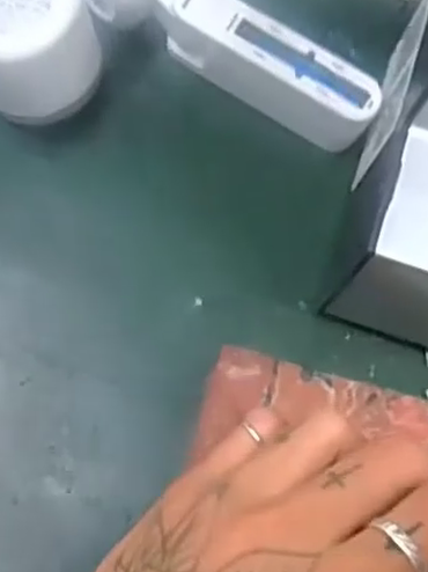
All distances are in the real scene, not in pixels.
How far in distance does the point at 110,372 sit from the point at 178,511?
0.094 m

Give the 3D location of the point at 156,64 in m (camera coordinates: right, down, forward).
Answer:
(-0.028, -0.107, 0.374)

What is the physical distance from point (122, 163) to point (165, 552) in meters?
0.189

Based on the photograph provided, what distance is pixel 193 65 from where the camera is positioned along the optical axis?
0.370 meters

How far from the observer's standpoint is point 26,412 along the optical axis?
12.57 inches

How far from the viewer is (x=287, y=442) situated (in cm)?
25.3

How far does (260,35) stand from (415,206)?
0.115 m

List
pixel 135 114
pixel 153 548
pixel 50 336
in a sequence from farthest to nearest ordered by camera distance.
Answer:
pixel 135 114
pixel 50 336
pixel 153 548

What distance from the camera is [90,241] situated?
34.8cm

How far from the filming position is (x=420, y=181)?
28.6 cm

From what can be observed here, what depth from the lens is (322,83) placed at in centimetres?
34.3

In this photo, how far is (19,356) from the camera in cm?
32.6

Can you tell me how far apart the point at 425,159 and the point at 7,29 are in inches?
6.82

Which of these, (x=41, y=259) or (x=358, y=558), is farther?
(x=41, y=259)

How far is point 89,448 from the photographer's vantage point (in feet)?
1.053

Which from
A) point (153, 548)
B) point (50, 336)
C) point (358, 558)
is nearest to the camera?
point (358, 558)

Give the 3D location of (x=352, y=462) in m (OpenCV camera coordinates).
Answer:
(0.043, 0.056, 0.244)

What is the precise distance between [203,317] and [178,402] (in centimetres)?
3.9

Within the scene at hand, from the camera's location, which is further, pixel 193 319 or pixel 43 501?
pixel 193 319

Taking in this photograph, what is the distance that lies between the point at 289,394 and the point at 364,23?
20.1 centimetres

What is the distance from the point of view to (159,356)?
1.103ft

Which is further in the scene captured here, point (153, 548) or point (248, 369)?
point (248, 369)

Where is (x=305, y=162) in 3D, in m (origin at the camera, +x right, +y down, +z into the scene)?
(0.042, -0.057, 0.362)
